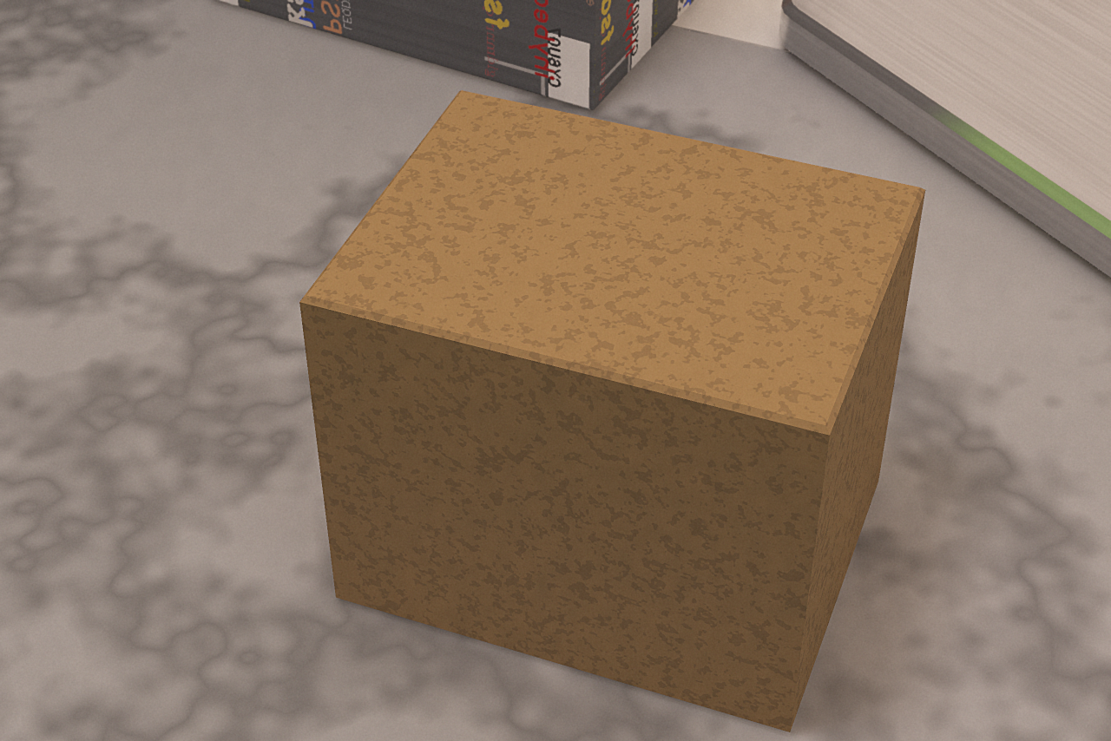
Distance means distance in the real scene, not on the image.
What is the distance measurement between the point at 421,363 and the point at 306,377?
0.289ft

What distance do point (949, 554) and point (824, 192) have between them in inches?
2.76

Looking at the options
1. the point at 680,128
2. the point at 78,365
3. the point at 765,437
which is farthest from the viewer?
the point at 680,128

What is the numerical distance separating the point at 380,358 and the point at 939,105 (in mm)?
172

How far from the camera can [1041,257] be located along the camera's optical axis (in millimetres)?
367

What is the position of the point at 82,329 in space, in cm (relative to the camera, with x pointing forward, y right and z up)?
(35.1, -9.0, 0.8)

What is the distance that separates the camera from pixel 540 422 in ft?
0.840

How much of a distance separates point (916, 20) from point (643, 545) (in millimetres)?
190

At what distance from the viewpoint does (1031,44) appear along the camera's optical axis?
1.320 feet

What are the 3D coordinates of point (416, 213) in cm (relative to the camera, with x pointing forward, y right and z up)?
(27.2, -2.1, 2.3)

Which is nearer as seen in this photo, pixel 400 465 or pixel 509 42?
pixel 400 465

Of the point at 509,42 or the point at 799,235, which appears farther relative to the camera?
the point at 509,42

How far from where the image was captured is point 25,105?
408mm

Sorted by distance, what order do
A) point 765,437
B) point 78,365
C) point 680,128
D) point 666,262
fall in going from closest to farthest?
point 765,437 → point 666,262 → point 78,365 → point 680,128

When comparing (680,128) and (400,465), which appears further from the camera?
(680,128)

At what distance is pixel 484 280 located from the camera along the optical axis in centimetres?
26.0

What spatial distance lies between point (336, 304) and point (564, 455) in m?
0.038

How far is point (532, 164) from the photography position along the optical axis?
0.923 ft

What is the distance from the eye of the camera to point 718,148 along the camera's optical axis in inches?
11.20

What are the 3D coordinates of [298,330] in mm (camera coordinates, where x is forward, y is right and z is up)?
(351, -49, 8)

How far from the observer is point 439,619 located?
293 mm

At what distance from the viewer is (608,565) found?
0.270 meters

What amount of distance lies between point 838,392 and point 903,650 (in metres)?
0.067
